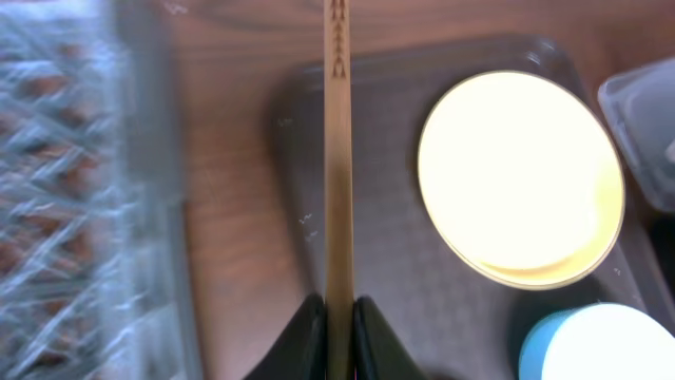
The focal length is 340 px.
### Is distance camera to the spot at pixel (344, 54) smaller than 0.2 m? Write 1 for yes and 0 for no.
1

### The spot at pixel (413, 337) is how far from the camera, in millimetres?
268 mm from the camera.

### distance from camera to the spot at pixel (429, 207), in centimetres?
The camera is 27.8 cm from the spot at pixel (429, 207).

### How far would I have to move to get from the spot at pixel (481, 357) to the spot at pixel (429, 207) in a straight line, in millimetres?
That's roughly 126 mm.

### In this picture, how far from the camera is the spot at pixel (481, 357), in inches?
The camera is 10.6 in from the spot at pixel (481, 357).

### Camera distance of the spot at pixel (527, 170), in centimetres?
Approximately 30.6 cm.

